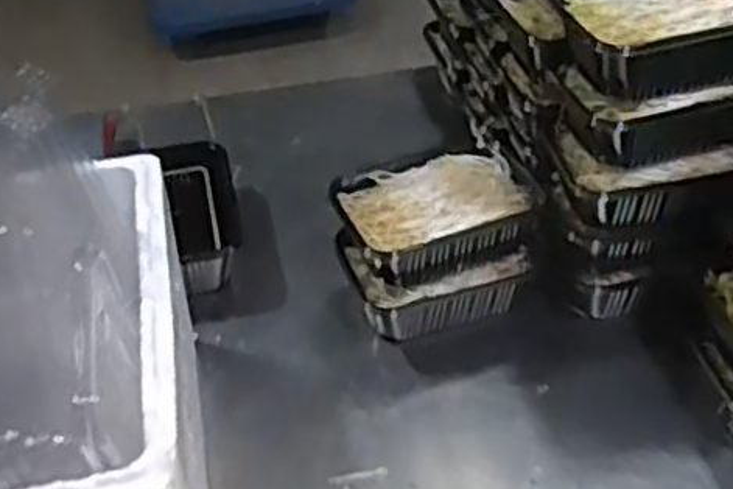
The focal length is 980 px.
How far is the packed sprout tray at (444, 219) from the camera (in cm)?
90.9
